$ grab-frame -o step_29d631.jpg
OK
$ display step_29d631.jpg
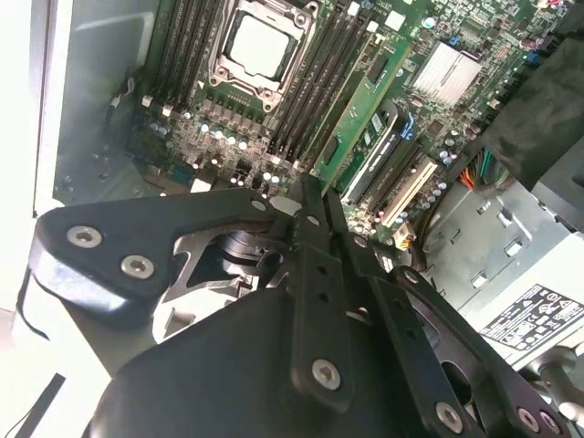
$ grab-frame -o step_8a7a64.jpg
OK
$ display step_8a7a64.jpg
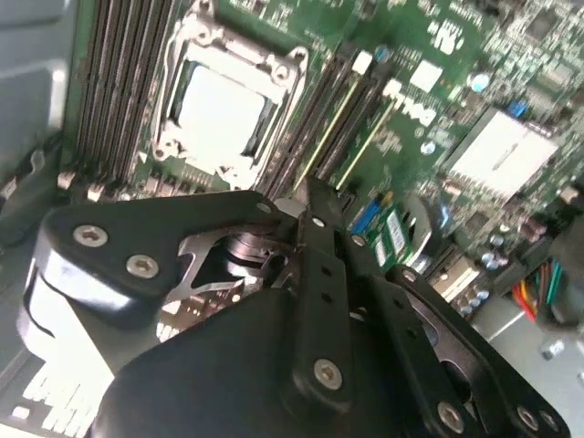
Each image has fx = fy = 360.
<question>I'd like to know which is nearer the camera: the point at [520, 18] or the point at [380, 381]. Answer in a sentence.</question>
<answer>The closer one is the point at [380, 381].</answer>
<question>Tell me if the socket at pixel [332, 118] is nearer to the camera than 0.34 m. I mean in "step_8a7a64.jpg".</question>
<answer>Yes</answer>
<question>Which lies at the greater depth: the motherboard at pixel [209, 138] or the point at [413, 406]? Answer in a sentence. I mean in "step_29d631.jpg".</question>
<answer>The motherboard at pixel [209, 138] lies farther out.</answer>
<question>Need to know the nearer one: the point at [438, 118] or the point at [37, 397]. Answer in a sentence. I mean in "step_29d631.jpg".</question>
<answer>That would be the point at [438, 118].</answer>
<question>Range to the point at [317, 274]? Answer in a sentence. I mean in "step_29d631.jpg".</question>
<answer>The depth is 0.093 m.</answer>
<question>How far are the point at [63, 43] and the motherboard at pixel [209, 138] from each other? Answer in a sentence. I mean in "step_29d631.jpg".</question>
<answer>I get 0.187 m.</answer>
